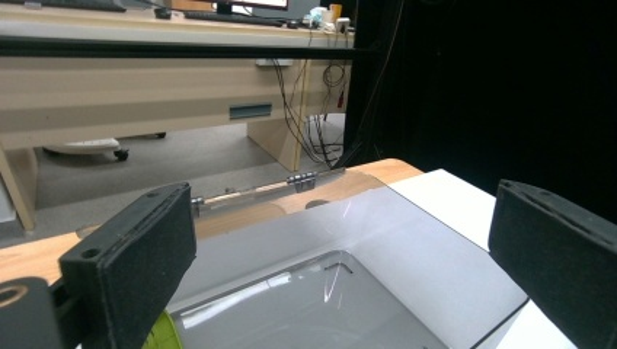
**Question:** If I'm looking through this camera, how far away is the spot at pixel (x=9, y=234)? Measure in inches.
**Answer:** 45.5 inches

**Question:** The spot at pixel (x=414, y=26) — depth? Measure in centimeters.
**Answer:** 127.5 centimeters

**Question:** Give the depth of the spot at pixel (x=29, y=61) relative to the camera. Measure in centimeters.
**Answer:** 97.5 centimeters

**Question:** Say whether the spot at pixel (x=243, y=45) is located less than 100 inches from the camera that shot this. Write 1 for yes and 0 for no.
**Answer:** 1

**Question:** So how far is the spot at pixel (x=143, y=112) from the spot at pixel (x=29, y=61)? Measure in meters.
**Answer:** 0.357 meters

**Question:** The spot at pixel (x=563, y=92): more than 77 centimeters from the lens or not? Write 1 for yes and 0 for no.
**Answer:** 1

